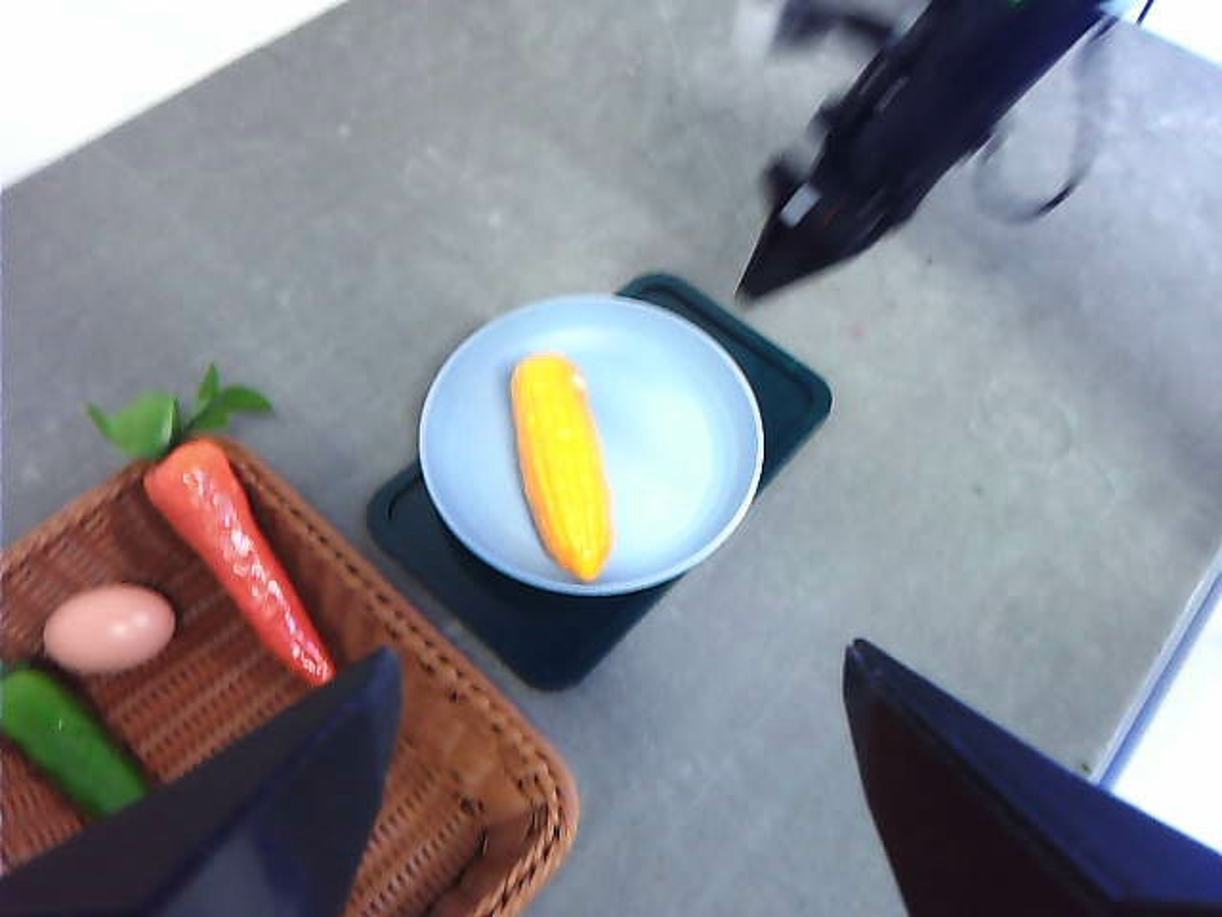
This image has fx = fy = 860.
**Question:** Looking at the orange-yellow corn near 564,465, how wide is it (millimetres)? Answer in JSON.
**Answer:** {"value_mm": 48}

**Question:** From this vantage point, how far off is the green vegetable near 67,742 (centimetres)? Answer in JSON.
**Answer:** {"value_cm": 40.4}

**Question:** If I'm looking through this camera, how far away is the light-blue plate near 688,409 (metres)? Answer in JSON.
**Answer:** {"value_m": 0.553}

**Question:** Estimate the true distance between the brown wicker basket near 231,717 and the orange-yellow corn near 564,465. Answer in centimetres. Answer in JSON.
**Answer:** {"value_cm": 21.4}

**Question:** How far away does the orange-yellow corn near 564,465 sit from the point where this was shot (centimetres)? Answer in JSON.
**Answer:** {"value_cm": 49.1}

